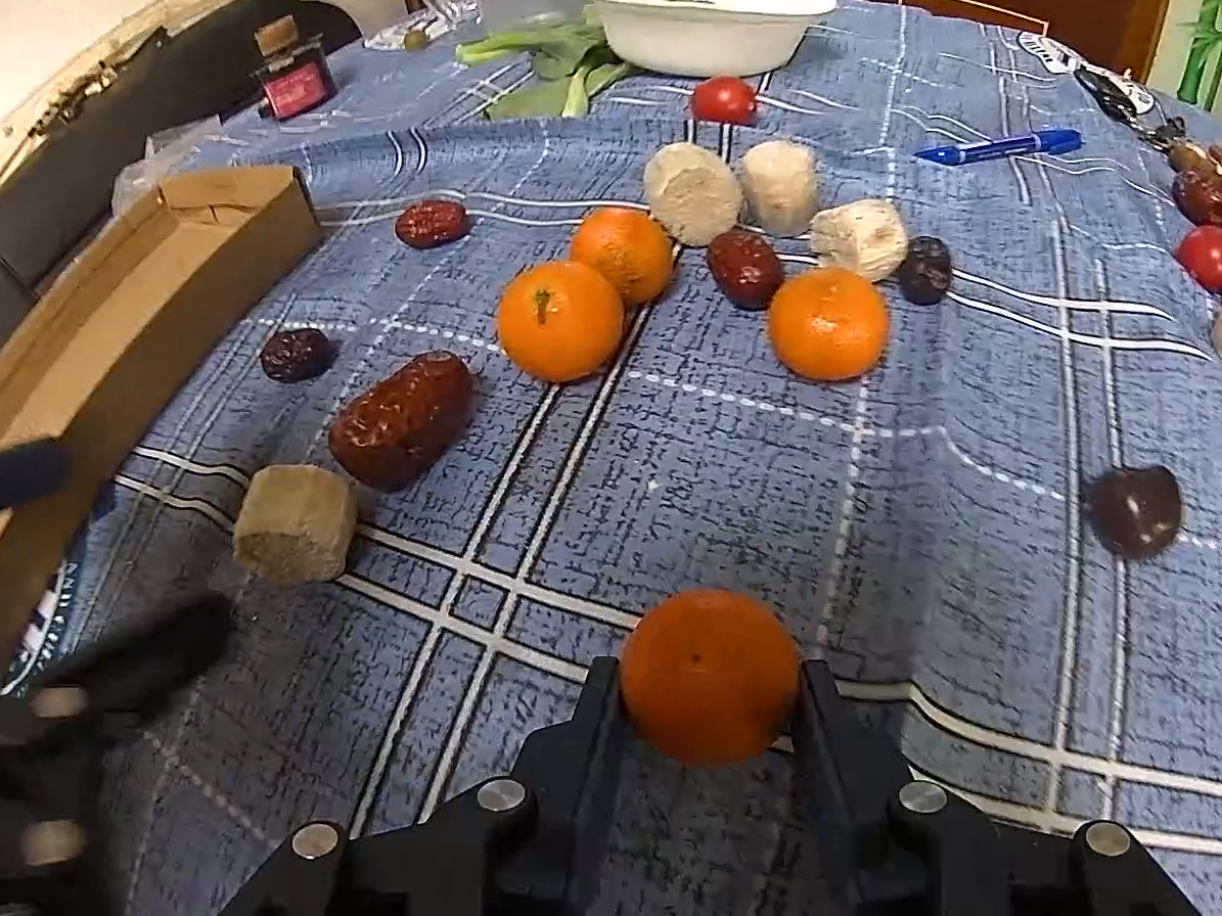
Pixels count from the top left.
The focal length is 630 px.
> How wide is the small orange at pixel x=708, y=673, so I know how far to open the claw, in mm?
about 31 millimeters
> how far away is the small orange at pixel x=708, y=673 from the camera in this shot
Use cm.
about 10.1 centimeters
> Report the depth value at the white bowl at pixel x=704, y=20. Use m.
about 0.248 meters
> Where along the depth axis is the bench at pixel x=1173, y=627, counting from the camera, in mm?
about 129 millimeters
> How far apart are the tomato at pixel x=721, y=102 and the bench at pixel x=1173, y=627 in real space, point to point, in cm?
about 27.4 centimeters
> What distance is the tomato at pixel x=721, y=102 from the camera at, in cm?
about 24.6 centimeters
